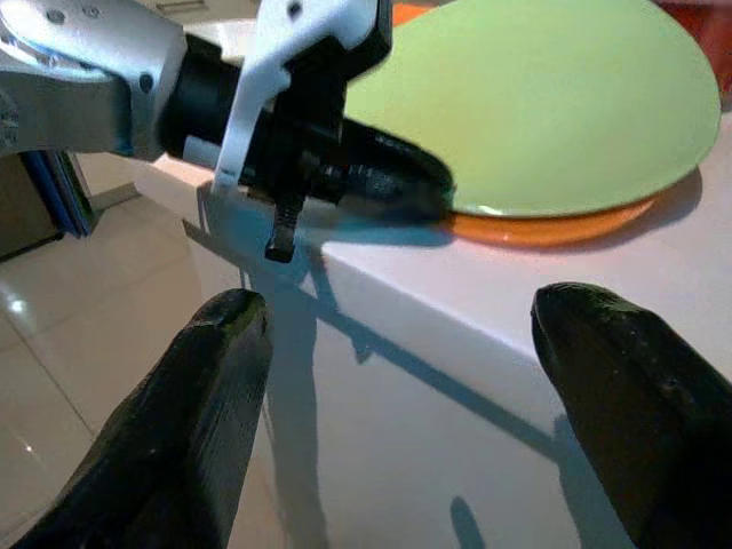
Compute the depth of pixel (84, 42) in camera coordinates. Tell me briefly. Approximately 6.8 in.
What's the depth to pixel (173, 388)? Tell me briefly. 2.6 in from the camera.
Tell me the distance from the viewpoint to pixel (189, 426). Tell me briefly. 2.4 in or so.
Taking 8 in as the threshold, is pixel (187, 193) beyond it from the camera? yes
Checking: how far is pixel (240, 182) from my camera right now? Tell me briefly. Estimated at 7.9 in.
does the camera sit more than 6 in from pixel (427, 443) yes
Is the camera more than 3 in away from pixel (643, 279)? yes
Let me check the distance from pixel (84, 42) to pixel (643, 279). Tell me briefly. approx 9.6 in
